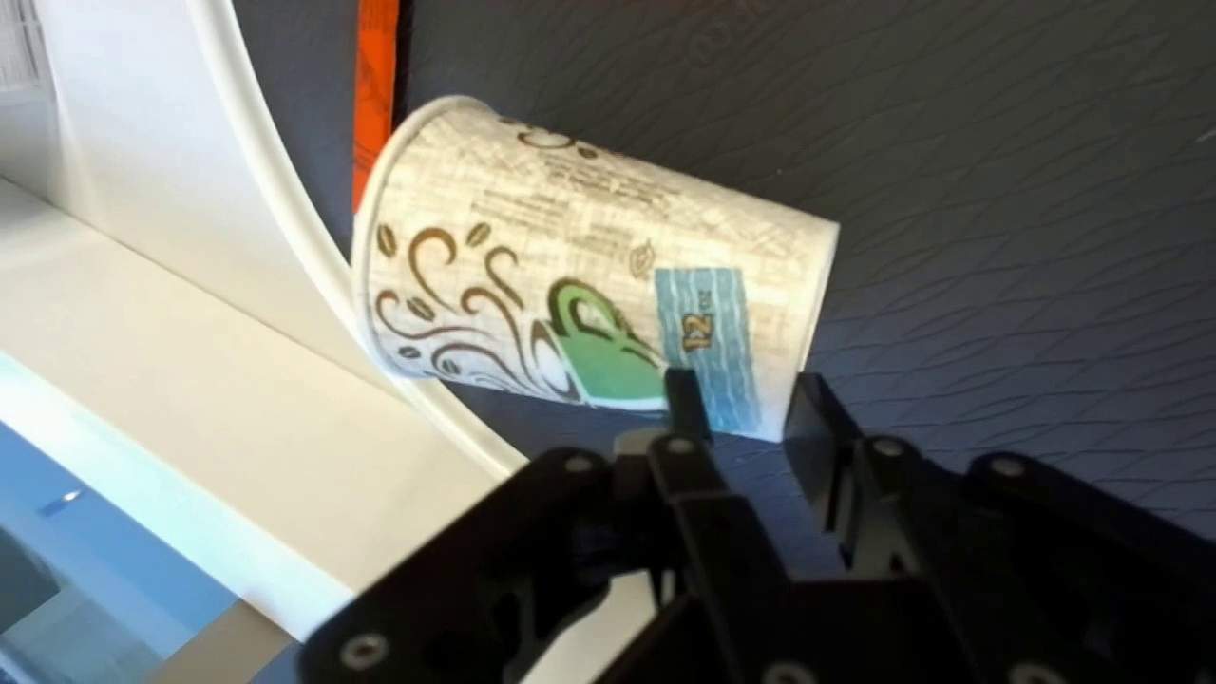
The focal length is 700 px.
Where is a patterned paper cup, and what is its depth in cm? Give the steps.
Pixel: (567, 269)
Edges: (359, 212), (806, 356)
Size in the image = √((806 - 359)² + (356 - 212)²) = 470 px
Real size ≈ 10.6 cm
Distance from the camera = focal length · real size / size in the image = 700 · 10.6 / 470 = 15.8 cm
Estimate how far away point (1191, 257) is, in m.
0.164
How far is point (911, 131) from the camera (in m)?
0.181
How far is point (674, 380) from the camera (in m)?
0.159
